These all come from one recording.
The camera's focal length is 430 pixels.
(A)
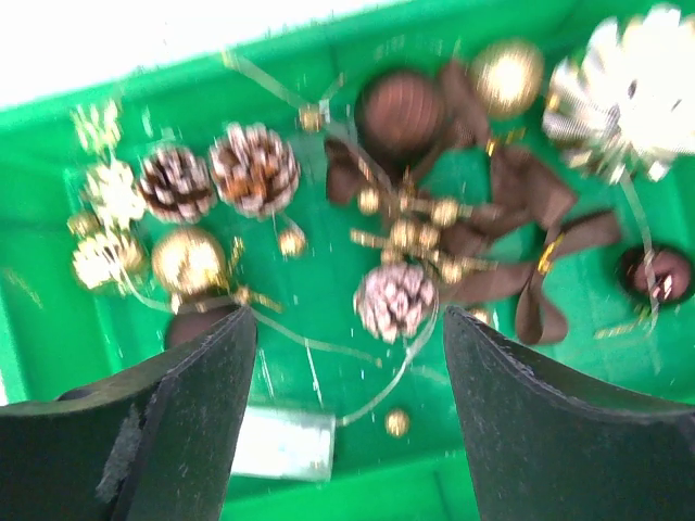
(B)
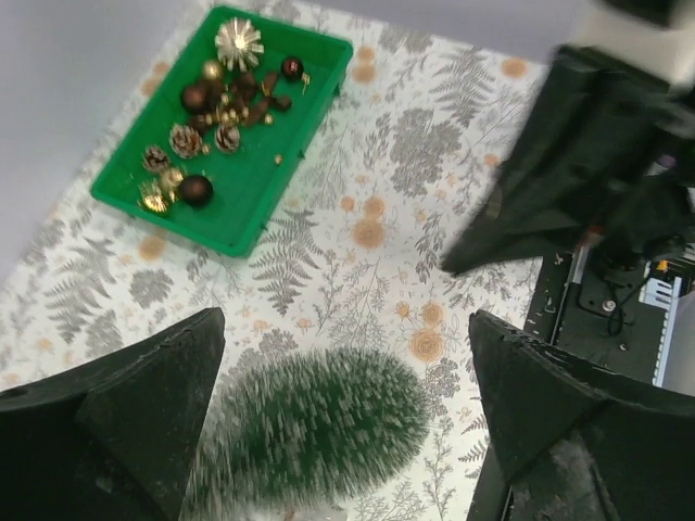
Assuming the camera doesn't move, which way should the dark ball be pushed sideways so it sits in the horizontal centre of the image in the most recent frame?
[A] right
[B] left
[A] right
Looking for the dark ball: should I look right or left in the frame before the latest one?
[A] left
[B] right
[B] right
